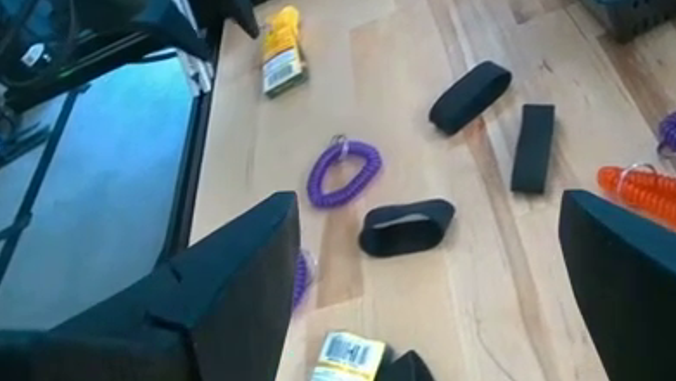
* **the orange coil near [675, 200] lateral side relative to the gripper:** right
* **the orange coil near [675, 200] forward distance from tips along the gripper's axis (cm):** 15
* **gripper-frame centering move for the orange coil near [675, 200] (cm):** 13 to the right and 8 down
